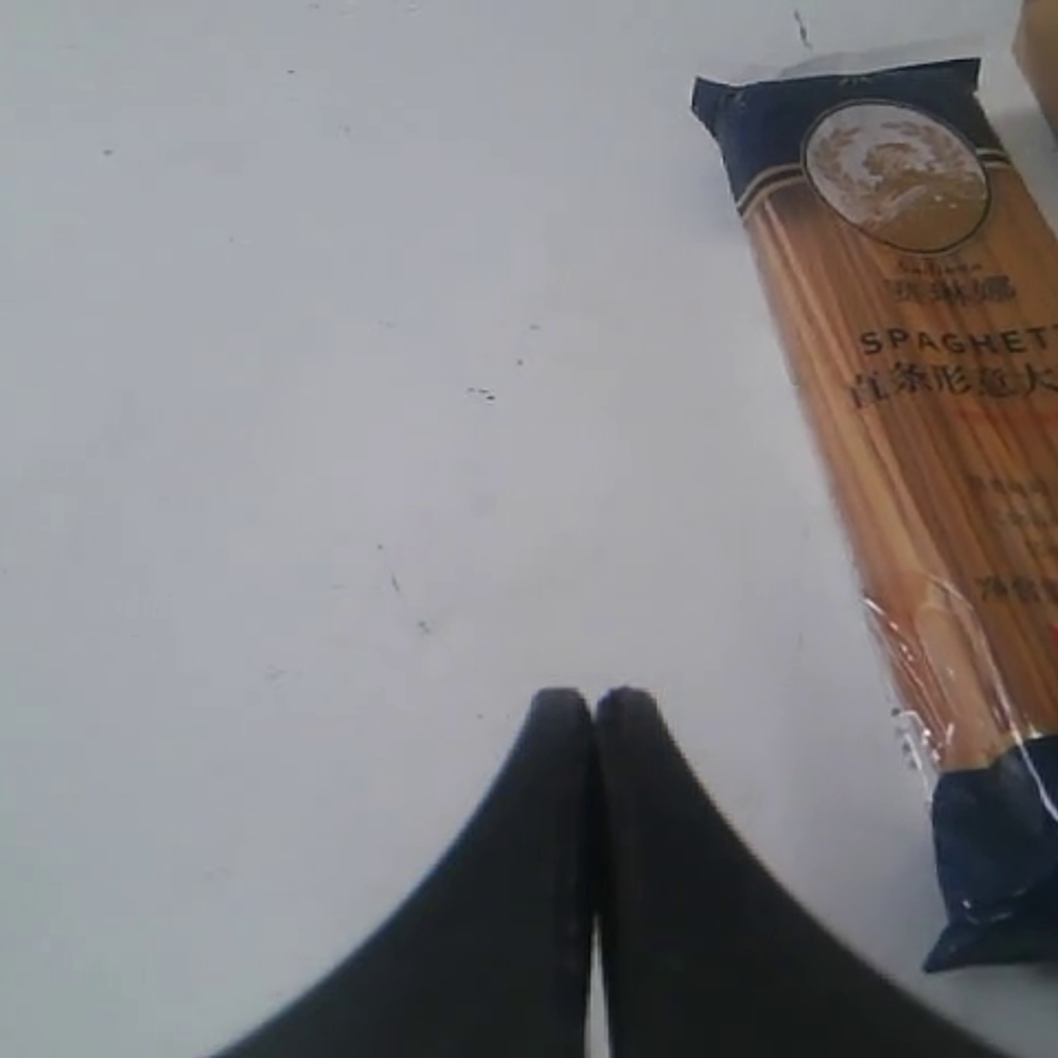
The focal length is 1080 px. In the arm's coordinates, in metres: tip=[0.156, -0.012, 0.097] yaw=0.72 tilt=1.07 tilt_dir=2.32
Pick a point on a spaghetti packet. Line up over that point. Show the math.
Spaghetti packet: at (1001, 530)
Spot straight below the gripper: (615, 1045)
Offset right in the image ≈ 0.074 m
Offset up in the image ≈ 0.071 m
Image right, in the arm's axes = (cos(yaw), sin(yaw)) = (cos(0.72), sin(0.72)) = (0.752, 0.659)
Image up, in the arm's axes = (-sin(yaw), cos(yaw)) = (-0.659, 0.752)
Move = offset right · image right + offset up · image up = 0.074 · (0.752, 0.659) + 0.071 · (-0.659, 0.752) = (0.009, 0.102) m
Goal = tip + move = (0.156, -0.012) + (0.009, 0.102) = (0.165, 0.090) m
Distance to move = √(0.009² + 0.102²) = 0.102 m
Lined up before moving (within 0.02 m)? 0.102 ≥ 0.02, so no
